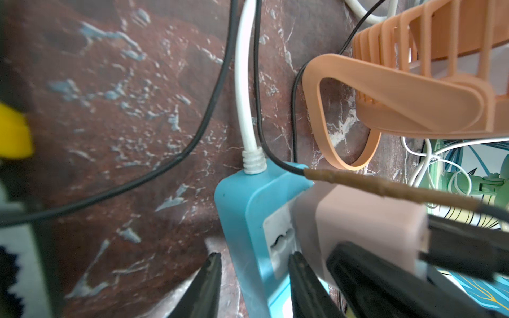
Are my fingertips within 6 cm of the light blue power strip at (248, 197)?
Yes
